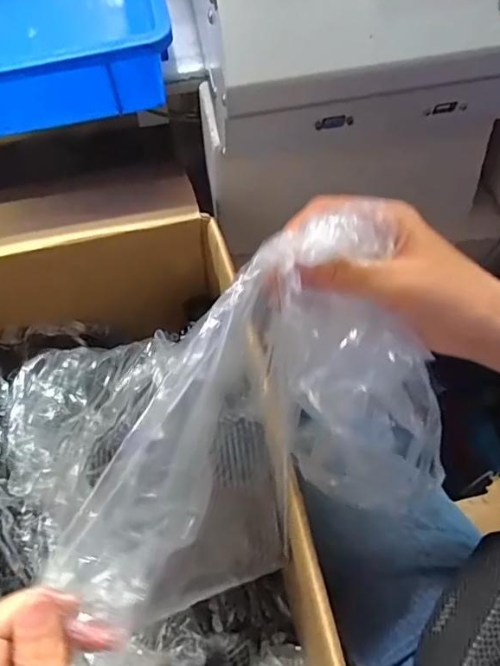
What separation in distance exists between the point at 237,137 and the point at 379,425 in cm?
23.7

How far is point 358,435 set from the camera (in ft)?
0.934

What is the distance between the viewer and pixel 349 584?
1.470ft

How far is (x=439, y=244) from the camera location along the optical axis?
0.926ft

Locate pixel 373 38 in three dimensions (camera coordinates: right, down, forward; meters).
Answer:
(0.079, -0.195, 0.338)

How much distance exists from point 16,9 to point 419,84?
1.554ft

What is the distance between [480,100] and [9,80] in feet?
1.261

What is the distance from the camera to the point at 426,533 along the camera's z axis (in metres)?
0.485

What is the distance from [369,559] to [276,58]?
1.380 feet

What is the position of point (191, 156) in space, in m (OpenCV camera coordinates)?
(-0.085, -0.237, 0.665)

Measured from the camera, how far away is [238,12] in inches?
12.49

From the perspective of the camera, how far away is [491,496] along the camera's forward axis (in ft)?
1.928

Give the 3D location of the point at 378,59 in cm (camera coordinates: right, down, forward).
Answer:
(8.3, -18.3, 34.3)

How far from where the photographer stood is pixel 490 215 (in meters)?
0.680

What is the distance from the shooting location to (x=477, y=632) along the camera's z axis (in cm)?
36.1

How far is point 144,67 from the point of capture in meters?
0.422
